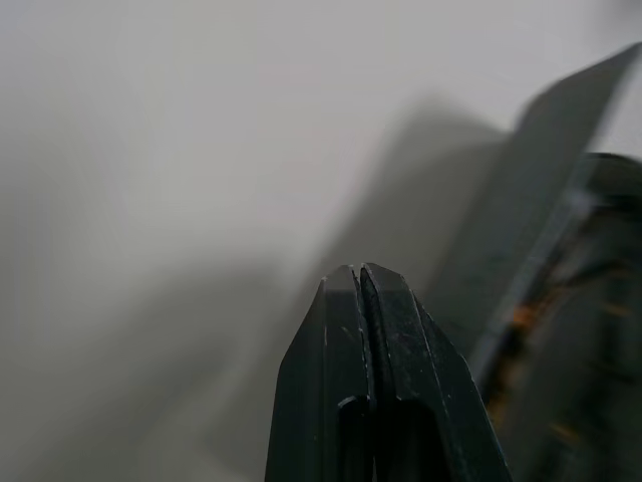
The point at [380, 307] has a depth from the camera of 7 cm.
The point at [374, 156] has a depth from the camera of 14 cm.
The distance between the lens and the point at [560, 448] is 13 cm.
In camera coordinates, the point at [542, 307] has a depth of 13 cm.
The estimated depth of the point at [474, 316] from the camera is 9 cm.
